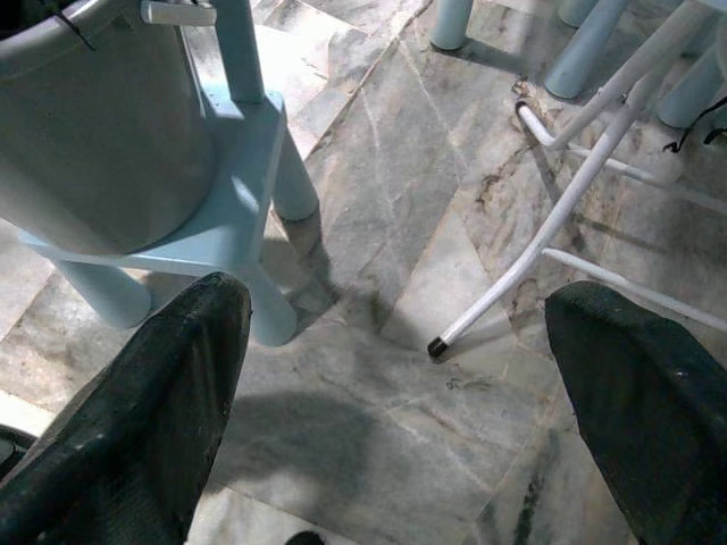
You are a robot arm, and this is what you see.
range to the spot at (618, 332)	7 cm.
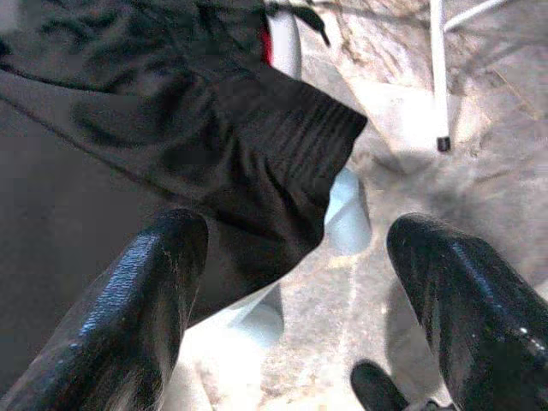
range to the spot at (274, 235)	15 cm.
